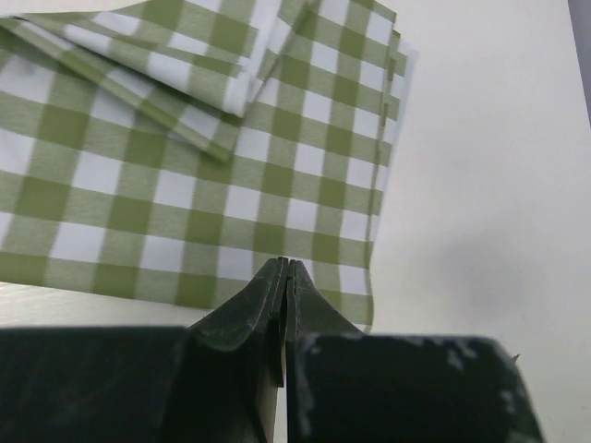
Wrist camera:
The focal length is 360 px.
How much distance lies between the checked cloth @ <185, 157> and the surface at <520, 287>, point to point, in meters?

0.361 m

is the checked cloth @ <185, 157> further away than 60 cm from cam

nope

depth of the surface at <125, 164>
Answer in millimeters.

249 mm

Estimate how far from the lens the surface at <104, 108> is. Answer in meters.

0.248 m

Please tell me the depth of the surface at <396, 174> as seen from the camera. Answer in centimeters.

33.8 cm

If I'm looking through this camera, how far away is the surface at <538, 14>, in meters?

0.432 m

